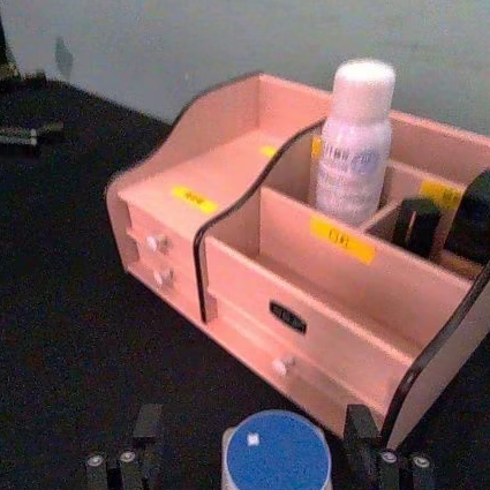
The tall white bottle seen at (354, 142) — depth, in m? Roughly 0.275 metres.
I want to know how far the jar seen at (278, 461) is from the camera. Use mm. Roughly 226 millimetres.
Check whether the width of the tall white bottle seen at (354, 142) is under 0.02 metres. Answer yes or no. No.
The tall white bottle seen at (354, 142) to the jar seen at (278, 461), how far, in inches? Roughly 7.4 inches.
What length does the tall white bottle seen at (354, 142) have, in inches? Roughly 3.9 inches.
